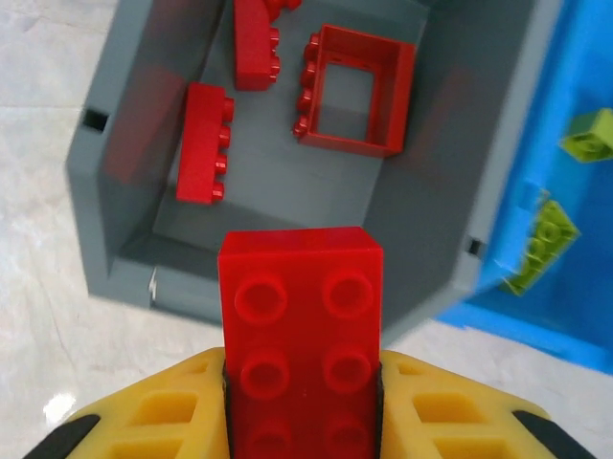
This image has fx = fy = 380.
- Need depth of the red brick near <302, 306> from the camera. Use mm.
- Approx. 70 millimeters
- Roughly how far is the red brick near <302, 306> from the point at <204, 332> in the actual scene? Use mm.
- Approx. 190 millimeters
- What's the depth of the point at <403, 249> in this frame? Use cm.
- Approx. 19.2 centimeters
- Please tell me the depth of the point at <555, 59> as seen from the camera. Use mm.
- Approx. 156 millimeters
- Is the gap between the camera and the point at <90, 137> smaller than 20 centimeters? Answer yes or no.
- Yes
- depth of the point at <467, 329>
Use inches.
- Approx. 10.9 inches
